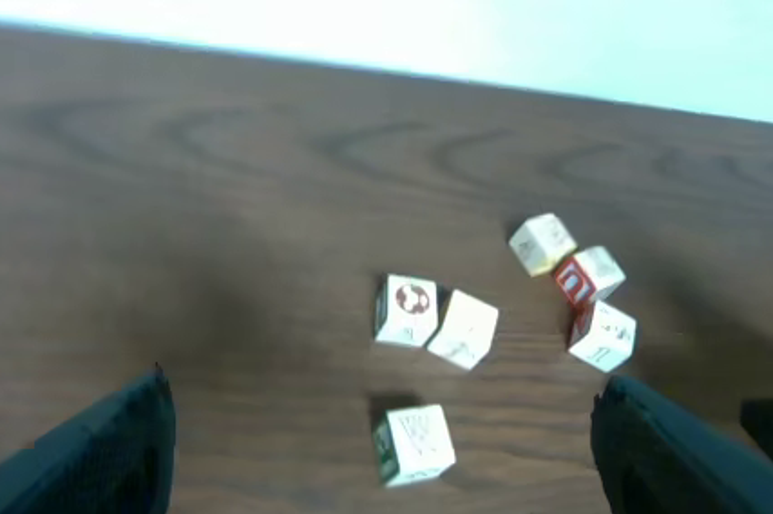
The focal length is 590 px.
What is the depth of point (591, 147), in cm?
54.8
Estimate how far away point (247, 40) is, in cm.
47.7
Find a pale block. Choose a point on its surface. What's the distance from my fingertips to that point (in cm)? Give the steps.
Where the fingertips would meet: pixel (381, 404), depth ≈ 9.5 cm
Pale block: pixel (411, 433), depth ≈ 29.3 cm
Forward = object depth − fingertip depth = 29.3 − 9.5 = 19.8 cm
Right of the fingertips ≈ 1.3 cm
Down from the fingertips ≈ 8.5 cm
Straight-line distance = √(forward² + right² + down²) = √(19.8² + 1.3² + 8.5²) = 21.6 cm
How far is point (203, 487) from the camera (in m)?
0.277
